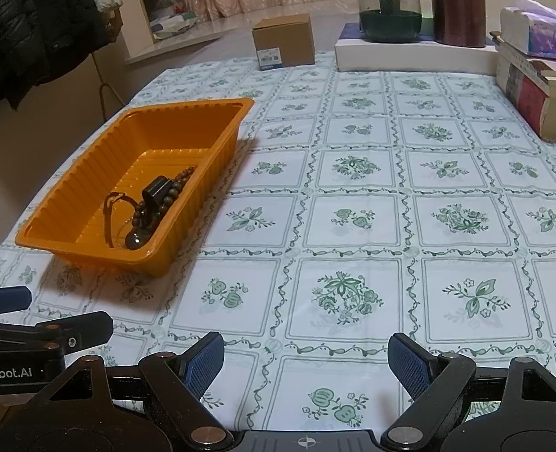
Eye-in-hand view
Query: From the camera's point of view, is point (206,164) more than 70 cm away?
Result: Nope
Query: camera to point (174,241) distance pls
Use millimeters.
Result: 302 mm
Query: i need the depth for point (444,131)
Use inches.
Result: 15.4 in
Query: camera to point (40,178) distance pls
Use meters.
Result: 1.292 m
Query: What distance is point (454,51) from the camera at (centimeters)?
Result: 51.8 cm
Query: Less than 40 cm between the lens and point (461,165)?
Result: Yep
